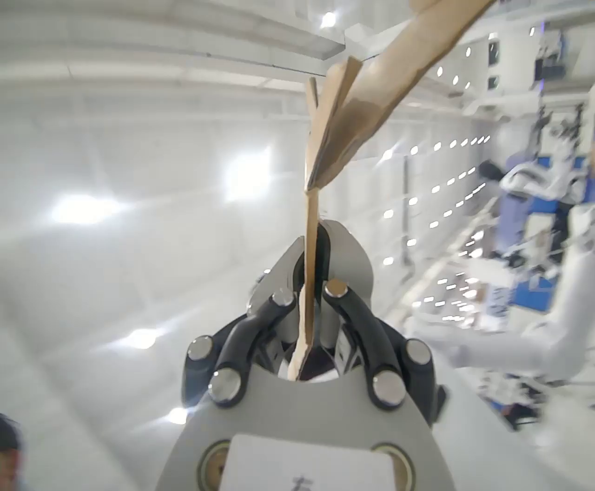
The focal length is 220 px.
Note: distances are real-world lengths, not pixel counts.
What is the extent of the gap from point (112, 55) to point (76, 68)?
0.451 meters

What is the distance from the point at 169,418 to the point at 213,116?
202.39 inches

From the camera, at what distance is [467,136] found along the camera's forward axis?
7045 millimetres

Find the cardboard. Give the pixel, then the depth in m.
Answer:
(342, 107), 0.085 m

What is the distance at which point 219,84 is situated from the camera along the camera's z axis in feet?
11.587

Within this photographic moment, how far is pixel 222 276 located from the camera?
3.955 metres

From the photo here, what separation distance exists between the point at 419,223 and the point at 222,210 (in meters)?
5.778

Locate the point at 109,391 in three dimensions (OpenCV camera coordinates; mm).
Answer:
(-2975, 2457, 3033)

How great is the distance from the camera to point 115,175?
9.871 feet

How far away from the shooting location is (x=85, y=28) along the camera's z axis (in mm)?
2310

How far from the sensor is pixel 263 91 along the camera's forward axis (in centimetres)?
400.7

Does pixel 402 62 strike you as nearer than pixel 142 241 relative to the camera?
Yes

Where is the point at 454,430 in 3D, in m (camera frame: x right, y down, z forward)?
(0.219, 0.289, 0.296)

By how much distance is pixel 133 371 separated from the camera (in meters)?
3.215

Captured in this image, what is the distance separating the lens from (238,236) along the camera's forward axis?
4046 mm

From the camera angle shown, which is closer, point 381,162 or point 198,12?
point 198,12

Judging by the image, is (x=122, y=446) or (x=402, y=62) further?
(x=122, y=446)

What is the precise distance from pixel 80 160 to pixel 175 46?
2.036 meters
